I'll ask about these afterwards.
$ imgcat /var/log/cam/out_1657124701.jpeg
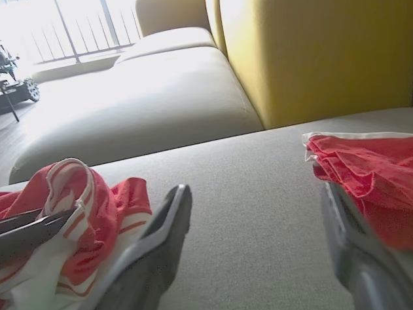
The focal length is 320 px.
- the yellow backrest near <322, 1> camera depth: 56 cm
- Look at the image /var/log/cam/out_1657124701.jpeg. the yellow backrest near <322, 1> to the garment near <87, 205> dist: 52 cm
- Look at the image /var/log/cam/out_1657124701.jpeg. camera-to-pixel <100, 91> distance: 106 cm
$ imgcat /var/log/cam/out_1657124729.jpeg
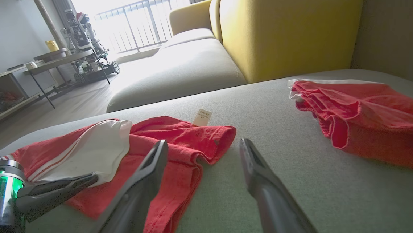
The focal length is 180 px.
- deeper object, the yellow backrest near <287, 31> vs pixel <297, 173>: the yellow backrest near <287, 31>
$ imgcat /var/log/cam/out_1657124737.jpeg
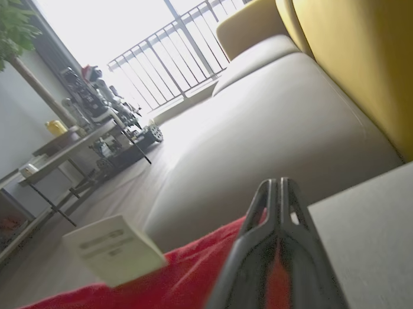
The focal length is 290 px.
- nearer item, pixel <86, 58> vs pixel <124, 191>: pixel <124, 191>
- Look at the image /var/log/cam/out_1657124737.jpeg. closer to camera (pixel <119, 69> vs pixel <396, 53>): pixel <396, 53>
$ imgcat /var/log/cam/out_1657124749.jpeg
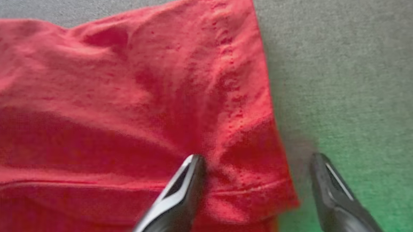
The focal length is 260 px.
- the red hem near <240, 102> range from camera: 10 cm
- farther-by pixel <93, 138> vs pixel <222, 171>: 2 cm
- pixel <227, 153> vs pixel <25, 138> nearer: pixel <227, 153>
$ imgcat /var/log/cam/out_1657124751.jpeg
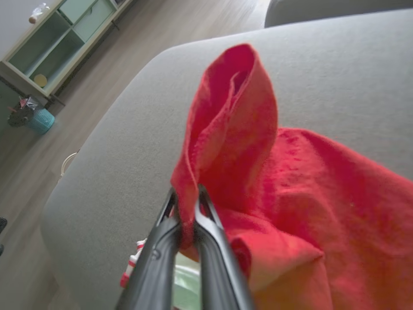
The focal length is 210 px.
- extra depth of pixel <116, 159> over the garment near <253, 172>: 23 cm
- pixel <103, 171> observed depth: 37 cm
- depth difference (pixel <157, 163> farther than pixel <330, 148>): 13 cm
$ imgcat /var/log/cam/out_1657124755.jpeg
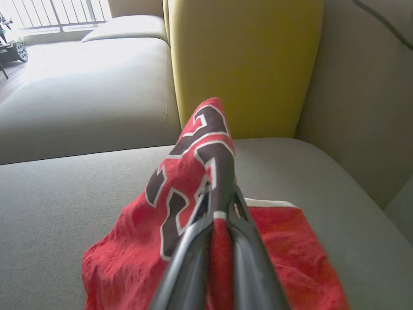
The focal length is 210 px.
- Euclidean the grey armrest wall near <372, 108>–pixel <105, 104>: 65 cm
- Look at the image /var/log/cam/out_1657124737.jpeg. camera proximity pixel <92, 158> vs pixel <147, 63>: pixel <92, 158>
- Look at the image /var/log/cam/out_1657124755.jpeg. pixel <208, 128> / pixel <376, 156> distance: 46 cm
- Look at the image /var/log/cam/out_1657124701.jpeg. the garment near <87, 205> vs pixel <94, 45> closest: the garment near <87, 205>
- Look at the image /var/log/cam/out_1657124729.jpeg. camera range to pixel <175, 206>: 19 cm
